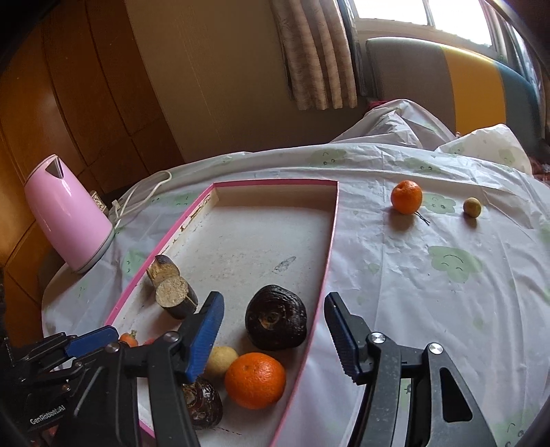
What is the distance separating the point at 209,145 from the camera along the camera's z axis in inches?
56.13

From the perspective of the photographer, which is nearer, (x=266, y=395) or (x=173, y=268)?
(x=266, y=395)

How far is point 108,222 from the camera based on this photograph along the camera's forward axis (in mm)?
353

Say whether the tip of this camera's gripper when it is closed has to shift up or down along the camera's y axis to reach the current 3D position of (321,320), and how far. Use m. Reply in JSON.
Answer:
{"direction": "down", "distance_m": 0.026}

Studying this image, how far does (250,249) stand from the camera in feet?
0.746

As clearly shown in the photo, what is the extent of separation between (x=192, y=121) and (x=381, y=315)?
164.8 centimetres

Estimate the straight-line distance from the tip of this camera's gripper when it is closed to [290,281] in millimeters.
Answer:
60

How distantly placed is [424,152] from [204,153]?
1532 mm

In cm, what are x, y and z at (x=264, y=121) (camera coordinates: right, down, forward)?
(-5.4, -73.2, 115.7)

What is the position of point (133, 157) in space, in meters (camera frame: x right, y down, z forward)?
(-0.938, -0.554, 1.114)

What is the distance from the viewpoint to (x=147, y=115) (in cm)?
115.1

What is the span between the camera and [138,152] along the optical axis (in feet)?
3.754

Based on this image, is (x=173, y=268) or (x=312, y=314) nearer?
(x=312, y=314)

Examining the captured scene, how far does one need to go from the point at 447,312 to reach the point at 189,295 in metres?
0.227

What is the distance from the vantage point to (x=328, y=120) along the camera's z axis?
969mm

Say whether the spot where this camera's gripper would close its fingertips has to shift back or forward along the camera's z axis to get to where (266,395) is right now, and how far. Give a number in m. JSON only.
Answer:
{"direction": "back", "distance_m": 0.033}

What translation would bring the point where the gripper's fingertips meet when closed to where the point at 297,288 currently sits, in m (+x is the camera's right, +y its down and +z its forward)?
(0.020, 0.006, 0.052)

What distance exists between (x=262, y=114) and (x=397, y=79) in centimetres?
80.3

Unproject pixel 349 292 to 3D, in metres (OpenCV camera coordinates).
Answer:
(0.065, 0.044, 0.168)

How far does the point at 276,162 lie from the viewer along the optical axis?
1.171 ft

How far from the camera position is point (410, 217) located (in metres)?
0.209

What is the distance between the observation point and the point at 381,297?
15.7 centimetres

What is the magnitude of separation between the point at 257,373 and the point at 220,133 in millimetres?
1520

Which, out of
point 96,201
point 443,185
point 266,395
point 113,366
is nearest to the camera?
point 113,366

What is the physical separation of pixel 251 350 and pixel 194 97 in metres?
1.572

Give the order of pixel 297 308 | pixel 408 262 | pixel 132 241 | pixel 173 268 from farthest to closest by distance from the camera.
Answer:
pixel 132 241, pixel 173 268, pixel 408 262, pixel 297 308

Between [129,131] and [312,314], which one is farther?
[129,131]
